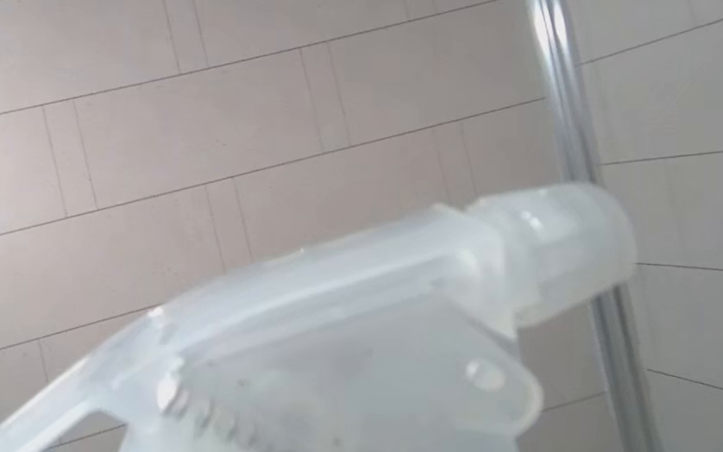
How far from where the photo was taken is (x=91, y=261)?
2.055ft

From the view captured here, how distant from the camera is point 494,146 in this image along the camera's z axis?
0.838m

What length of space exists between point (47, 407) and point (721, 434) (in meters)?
0.866

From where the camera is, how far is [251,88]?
70.3cm

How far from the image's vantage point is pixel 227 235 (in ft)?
2.277

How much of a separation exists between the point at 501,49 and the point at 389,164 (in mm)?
212

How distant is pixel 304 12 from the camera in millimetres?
729

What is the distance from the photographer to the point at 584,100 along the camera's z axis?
838 mm

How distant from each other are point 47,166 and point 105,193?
0.244ft

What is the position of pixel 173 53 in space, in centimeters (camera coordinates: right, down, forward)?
(-22.4, -19.4, 66.2)

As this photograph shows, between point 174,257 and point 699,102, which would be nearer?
point 174,257

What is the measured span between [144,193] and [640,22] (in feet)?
1.900

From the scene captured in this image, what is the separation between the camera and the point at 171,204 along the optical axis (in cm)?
66.5

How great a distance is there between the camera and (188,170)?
0.672 m

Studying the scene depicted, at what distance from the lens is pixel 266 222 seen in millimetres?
714

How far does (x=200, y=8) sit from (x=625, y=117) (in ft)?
1.685

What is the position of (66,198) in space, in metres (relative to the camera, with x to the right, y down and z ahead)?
(-0.341, -0.027, 0.612)

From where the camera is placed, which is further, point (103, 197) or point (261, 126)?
point (261, 126)

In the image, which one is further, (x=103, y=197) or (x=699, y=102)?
(x=699, y=102)

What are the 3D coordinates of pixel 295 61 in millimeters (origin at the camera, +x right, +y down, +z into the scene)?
(-85, -191, 726)

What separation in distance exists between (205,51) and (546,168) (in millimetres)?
472
